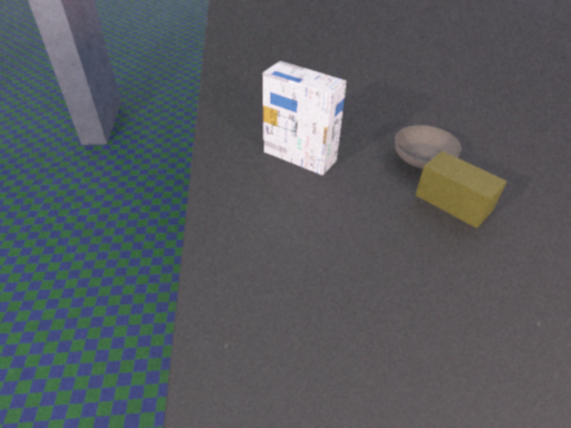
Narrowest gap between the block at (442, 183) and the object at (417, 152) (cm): 0.7 centimeters
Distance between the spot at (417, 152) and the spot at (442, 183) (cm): 12.5 centimeters
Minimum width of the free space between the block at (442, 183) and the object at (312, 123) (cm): 12.9 centimeters
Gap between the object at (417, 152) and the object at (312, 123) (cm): 8.9 centimeters
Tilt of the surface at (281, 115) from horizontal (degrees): 90°
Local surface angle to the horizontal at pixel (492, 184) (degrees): 1°
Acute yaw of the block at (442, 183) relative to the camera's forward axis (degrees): 48°
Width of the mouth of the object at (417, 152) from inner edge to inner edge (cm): 9.5 centimeters
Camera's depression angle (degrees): 44°
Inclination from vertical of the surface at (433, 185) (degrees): 0°
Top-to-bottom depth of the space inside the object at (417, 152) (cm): 2.3 centimeters
